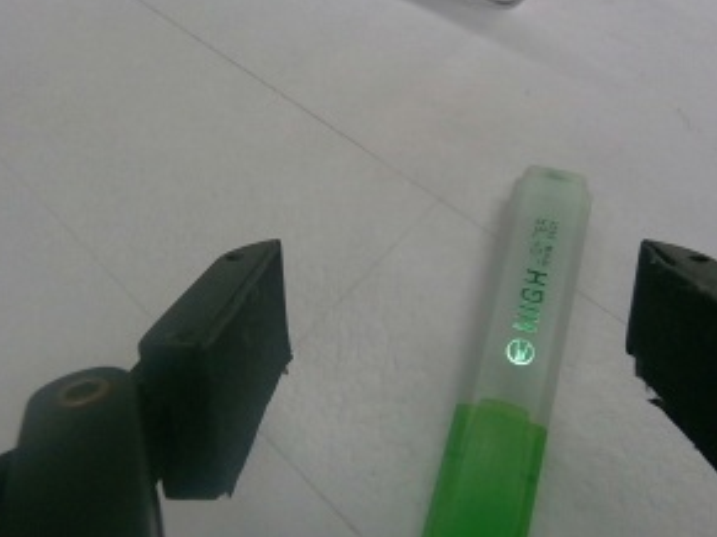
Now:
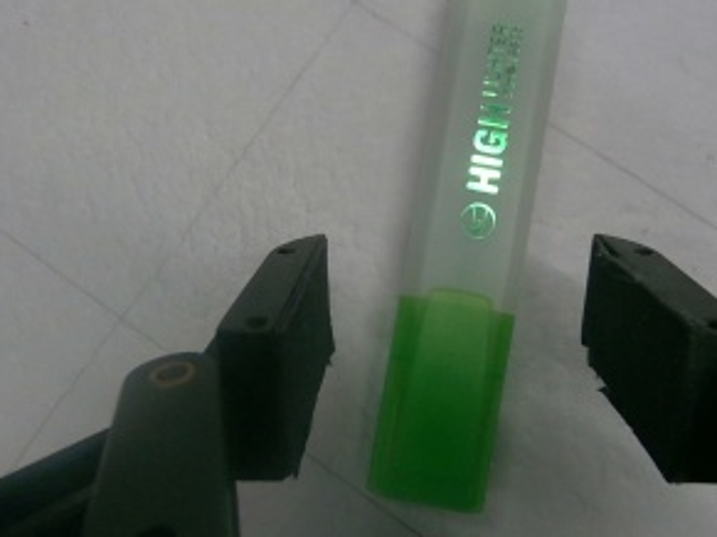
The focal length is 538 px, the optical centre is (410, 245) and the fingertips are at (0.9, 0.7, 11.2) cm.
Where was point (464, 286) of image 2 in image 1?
[507, 399]
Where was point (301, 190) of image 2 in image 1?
[387, 324]
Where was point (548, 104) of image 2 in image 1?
[576, 276]
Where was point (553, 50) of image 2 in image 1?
[580, 239]
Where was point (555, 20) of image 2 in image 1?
[582, 220]
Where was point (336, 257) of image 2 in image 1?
[407, 376]
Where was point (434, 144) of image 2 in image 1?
[490, 294]
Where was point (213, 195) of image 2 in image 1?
[320, 320]
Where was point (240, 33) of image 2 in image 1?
[357, 213]
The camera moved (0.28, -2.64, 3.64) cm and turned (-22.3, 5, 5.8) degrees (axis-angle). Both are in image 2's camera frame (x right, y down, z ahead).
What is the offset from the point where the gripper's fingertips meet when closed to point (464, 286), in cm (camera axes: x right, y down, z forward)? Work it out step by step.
In image 1: (507, 399)
Lens distortion: small
With the camera's turn undone = (507, 399) rotated by (22.3, -5, -5.8) degrees = (460, 177)
Shift in y = 177 − 286 = -109 px
Pixels from centre = 177 − 245 = -68 px
Depth = (focal length × move down − pixels from centre × move ahead) ÷ shift = (538 × (-2.64) − (-68) × 3.64) ÷ (-109) = (-1420.32 − (-247.52)) ÷ (-109) = -1172.8 ÷ (-109) = 10.8 cm
Right of the camera = (x − centre x) × depth ÷ focal length = (464 − 410) × 10.8 ÷ 538 = 1.1 cm
Down from the camera = (y − centre y) × depth ÷ focal length = (286 − 245) × 10.8 ÷ 538 = 0.8 cm
From the fingertips = (right, down, depth) − fingertips = (1.1, 0.8, 10.8) − (0.9, 0.7, 11.2) = (0.2, 0.1, -0.4) cm
Is that point where the fingertips would close? yes
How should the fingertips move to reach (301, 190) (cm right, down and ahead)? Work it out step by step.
In image 1: (387, 324)
Lens distortion: small
With the camera's turn undone = (387, 324) rotated by (22.3, -5, -5.8) degrees = (336, 116)
Shift in y = 116 − 190 = -74 px
Pixels from centre = 116 − 245 = -129 px
Depth = (focal length × move down − pixels from centre × move ahead) ÷ shift = (538 × (-2.64) − (-129) × 3.64) ÷ (-74) = (-1420.32 − (-469.56)) ÷ (-74) = -950.76 ÷ (-74) = 12.8 cm
Right of the camera = (x − centre x) × depth ÷ focal length = (301 − 410) × 12.8 ÷ 538 = -2.6 cm
Down from the camera = (y − centre y) × depth ÷ focal length = (190 − 245) × 12.8 ÷ 538 = -1.3 cm
From the fingertips = (right, down, depth) − fingertips = (-2.6, -1.3, 12.8) − (0.9, 0.7, 11.2) = (-3.5, -2.0, 1.6) cm
Is that point where the fingertips would close? no
